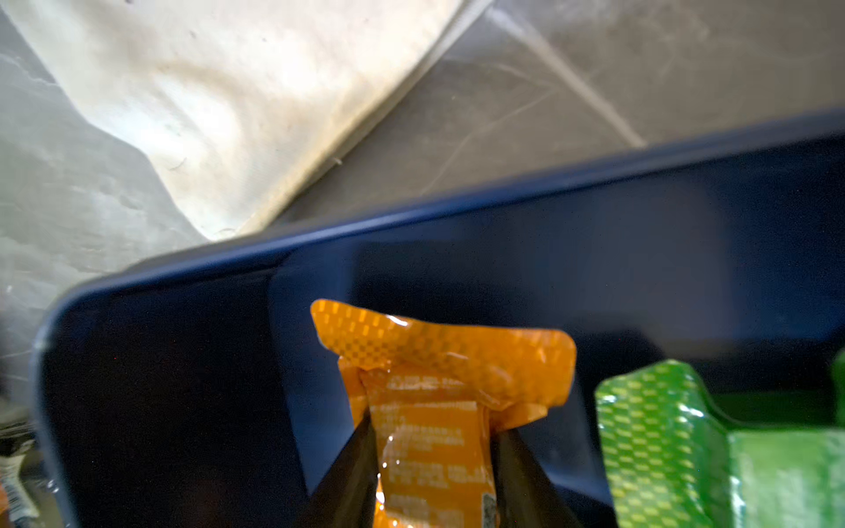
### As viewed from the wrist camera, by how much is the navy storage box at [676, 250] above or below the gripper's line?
up: 0.053 metres

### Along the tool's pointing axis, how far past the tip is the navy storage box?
0.017 metres

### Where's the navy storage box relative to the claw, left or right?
right

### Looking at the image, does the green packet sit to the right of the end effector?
yes

